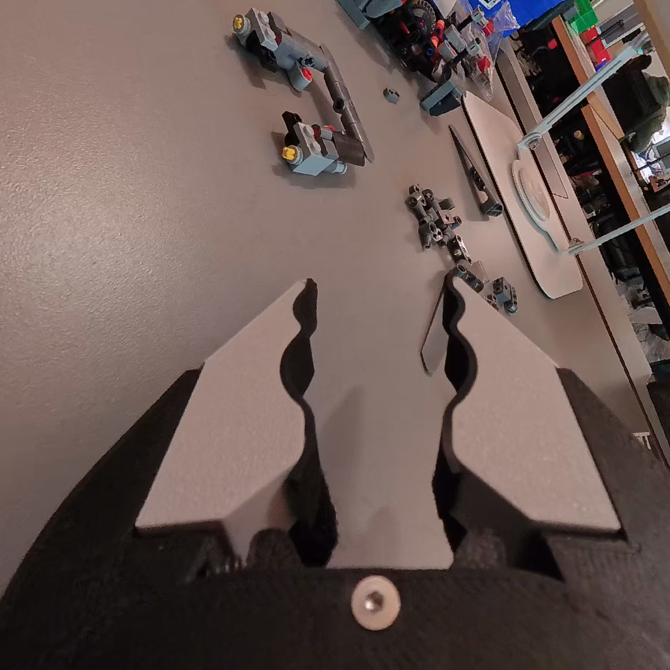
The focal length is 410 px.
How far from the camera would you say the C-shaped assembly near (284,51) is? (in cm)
19.0 centimeters
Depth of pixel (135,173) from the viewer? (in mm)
137 millimeters
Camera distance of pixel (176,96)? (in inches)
6.2 inches
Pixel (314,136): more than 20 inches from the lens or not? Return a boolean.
false
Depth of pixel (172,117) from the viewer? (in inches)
6.0 inches
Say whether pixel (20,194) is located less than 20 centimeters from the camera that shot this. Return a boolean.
true
